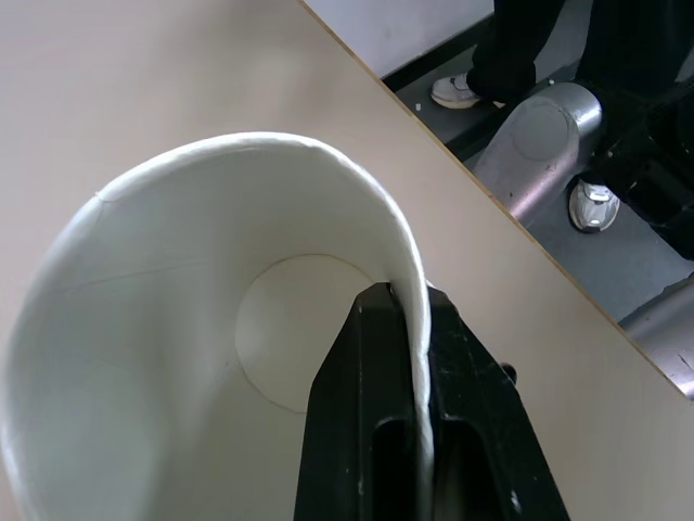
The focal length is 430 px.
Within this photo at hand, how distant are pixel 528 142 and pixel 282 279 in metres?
0.300

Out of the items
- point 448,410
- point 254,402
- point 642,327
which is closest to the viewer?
point 448,410

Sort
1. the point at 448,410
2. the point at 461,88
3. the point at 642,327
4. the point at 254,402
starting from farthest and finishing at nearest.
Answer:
the point at 461,88 → the point at 642,327 → the point at 254,402 → the point at 448,410

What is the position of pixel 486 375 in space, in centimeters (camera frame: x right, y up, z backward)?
(2.0, -1.6, -6.2)

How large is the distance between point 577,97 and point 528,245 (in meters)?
0.152

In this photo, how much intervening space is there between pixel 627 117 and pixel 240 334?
34.7 cm

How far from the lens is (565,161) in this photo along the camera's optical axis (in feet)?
1.106

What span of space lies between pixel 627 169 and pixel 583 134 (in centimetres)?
4.2

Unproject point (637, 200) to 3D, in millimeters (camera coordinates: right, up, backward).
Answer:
(224, 49, -325)

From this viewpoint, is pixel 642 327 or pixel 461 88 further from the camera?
pixel 461 88

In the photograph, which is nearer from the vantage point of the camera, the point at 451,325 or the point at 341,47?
the point at 451,325

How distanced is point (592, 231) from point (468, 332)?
3.843 ft

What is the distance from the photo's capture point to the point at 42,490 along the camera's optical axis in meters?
0.063

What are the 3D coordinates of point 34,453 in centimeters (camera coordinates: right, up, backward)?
(-4.7, -2.8, -6.3)

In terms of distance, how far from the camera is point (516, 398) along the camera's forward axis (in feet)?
0.199

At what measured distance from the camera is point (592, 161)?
34.7 cm

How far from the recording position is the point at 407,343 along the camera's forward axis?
67 mm

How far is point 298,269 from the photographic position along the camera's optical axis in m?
0.126

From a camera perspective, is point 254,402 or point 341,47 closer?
point 254,402

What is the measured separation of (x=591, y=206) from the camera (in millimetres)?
1048

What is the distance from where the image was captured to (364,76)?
12.97 inches

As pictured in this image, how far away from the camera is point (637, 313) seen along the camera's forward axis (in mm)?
297

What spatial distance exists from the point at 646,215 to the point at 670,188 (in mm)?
29
